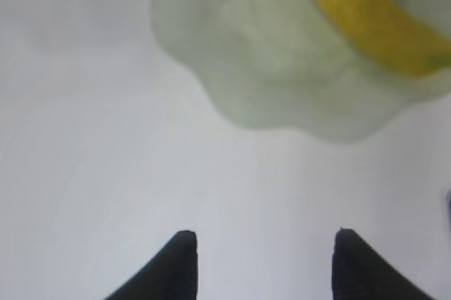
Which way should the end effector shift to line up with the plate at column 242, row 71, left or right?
The plate at column 242, row 71? left.
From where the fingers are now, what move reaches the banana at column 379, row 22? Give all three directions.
I'd say 7.4 centimetres right, 6.0 centimetres up and 16.5 centimetres forward.
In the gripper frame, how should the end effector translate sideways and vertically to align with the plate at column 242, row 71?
To line the gripper up with the plate at column 242, row 71 in its own frame, it should move 1.6 centimetres left and 2.5 centimetres up.
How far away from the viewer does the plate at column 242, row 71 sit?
About 29.3 centimetres.
